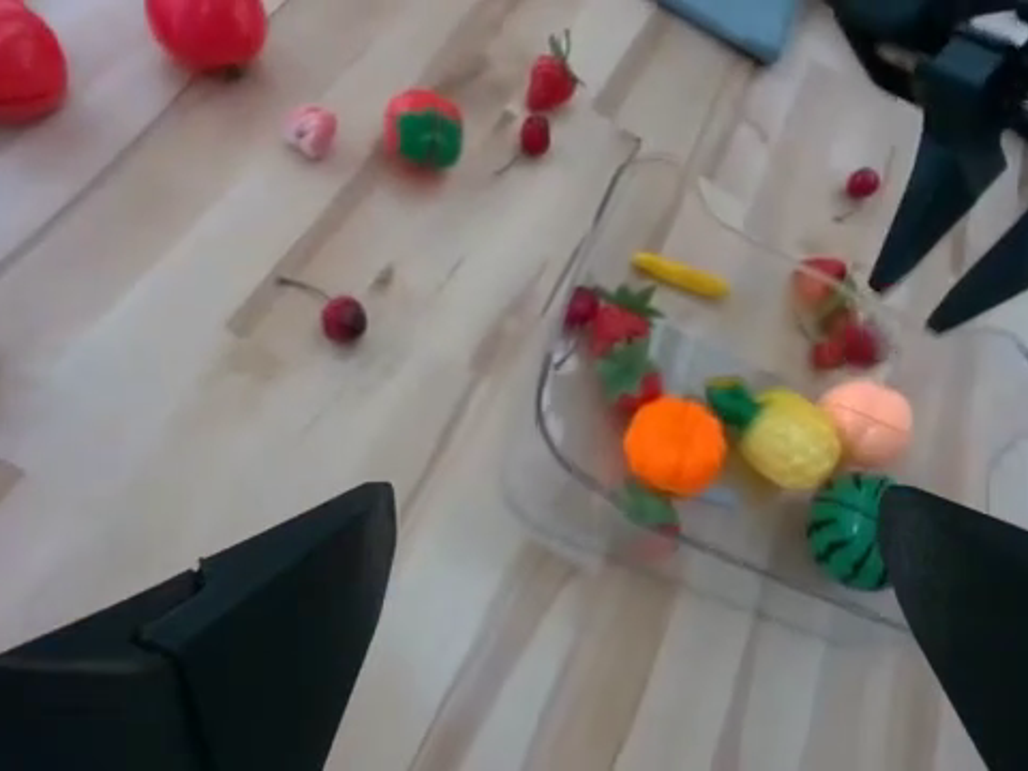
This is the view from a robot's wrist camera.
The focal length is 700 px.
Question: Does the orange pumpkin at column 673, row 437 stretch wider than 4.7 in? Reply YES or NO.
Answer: NO

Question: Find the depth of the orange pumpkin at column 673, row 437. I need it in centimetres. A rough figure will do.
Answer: 35 cm or so.

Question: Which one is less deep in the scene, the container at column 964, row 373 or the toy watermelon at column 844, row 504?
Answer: The toy watermelon is the nearer one.

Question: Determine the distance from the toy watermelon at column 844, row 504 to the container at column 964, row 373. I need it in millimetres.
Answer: My estimate is 209 mm.

